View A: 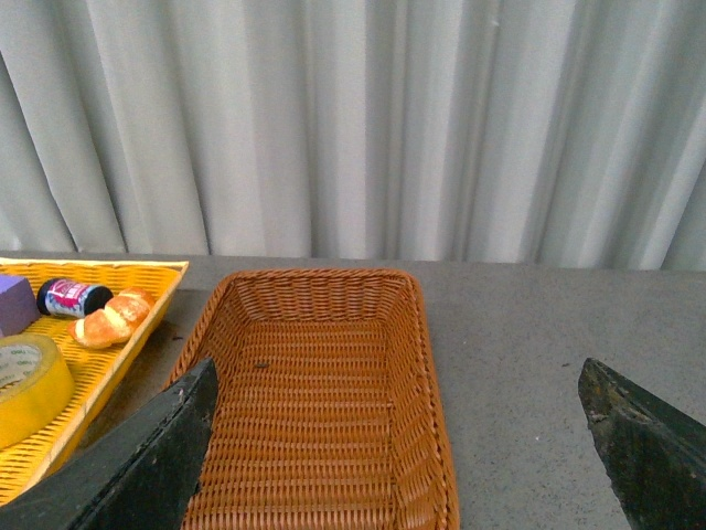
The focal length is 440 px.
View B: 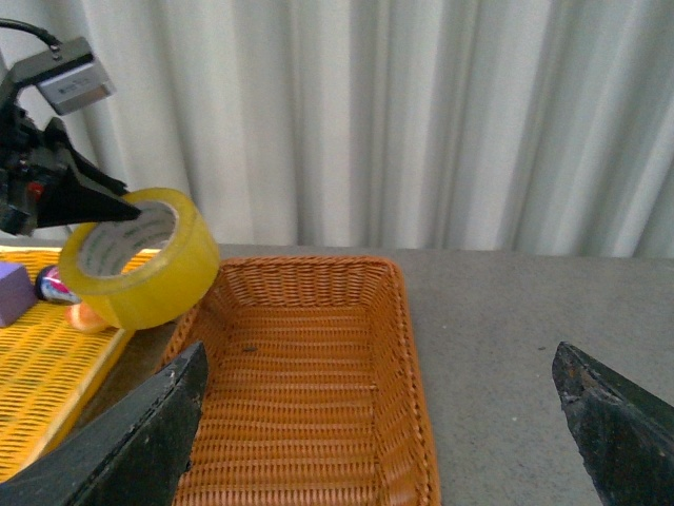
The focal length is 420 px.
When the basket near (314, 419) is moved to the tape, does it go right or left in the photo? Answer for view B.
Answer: Left.
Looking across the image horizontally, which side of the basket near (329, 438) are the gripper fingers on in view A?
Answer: Right.
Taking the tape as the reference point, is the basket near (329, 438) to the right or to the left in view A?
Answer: Right.
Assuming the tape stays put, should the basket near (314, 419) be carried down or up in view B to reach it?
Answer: Up.
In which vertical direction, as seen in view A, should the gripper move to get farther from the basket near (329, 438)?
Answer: Up.
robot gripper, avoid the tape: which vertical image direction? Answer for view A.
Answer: Up.
